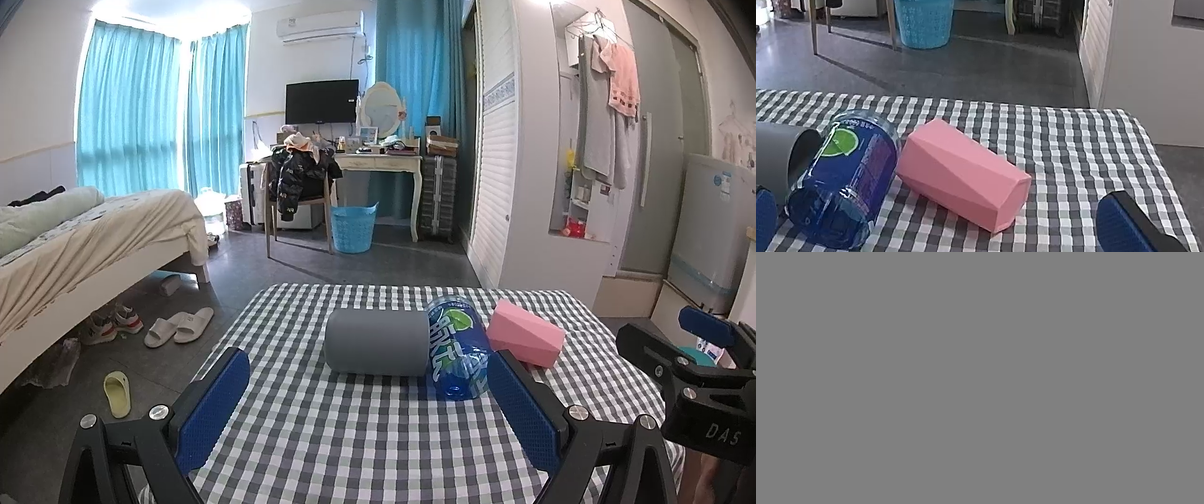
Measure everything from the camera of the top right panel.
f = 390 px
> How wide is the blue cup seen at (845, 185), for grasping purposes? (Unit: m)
0.06 m
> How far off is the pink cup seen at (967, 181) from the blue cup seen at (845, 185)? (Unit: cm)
9 cm
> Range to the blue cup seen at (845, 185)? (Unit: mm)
255 mm
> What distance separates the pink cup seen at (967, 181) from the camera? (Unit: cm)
28 cm
